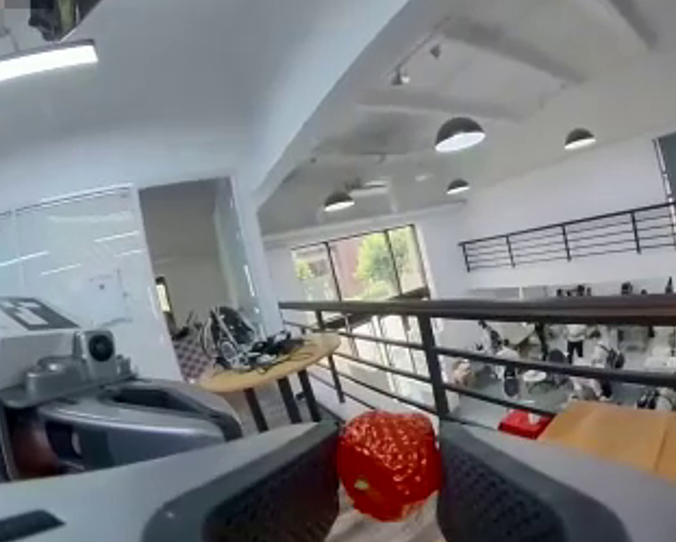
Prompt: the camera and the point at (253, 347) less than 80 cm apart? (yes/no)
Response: no

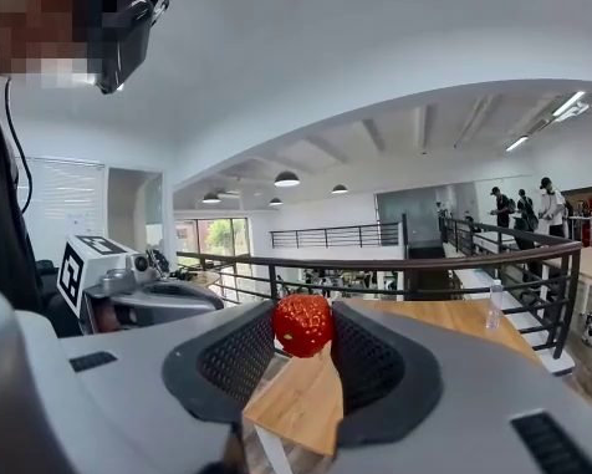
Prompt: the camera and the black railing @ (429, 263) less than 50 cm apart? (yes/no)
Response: no

